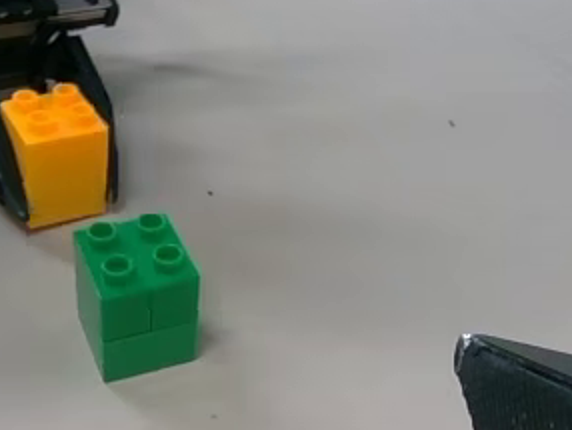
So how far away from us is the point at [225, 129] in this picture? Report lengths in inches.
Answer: 13.6 in
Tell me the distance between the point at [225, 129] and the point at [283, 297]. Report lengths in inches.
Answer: 4.0 in
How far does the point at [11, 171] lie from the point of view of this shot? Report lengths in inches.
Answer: 10.7 in
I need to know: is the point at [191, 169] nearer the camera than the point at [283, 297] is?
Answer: no
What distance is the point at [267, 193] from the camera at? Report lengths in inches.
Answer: 12.3 in
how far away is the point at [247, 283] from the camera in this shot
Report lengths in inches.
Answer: 10.7 in
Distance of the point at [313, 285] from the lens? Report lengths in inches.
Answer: 10.9 in
